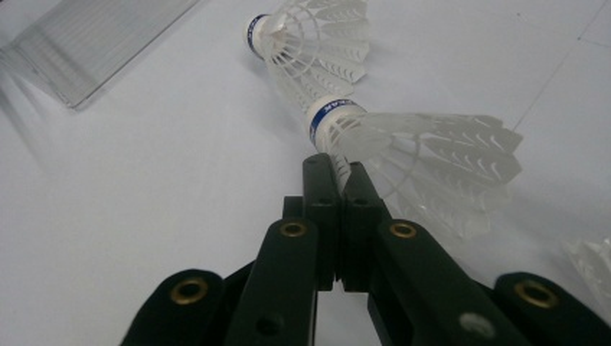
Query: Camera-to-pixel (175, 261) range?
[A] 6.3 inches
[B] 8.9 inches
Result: A
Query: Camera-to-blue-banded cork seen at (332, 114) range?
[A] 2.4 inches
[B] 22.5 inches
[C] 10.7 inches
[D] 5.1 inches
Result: D
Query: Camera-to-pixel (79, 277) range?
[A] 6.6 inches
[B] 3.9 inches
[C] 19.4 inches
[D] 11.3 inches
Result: A
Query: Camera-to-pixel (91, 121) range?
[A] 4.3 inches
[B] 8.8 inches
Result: B
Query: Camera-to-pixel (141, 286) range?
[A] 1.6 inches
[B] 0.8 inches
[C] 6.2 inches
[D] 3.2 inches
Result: C
